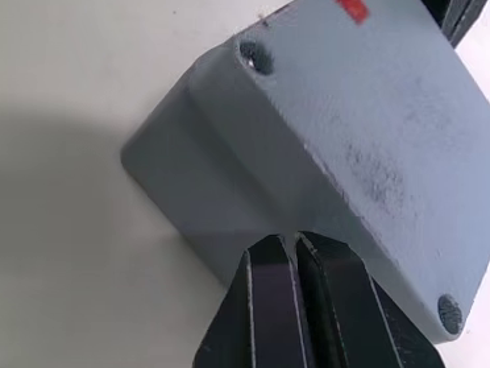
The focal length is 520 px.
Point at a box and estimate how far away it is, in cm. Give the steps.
Position in the image: (210, 178)
Edge pixels: (237, 33), (454, 338)
Size in the image = sqrt((454 - 237)^2 + (338 - 33)^2) = 374 px
Physical size: about 7.3 cm
Depth = focal length * physical size / size in the image = 520 * 7.3 / 374 = 10.1 cm
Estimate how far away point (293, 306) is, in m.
0.073
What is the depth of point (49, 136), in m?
0.114
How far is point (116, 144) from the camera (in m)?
0.124
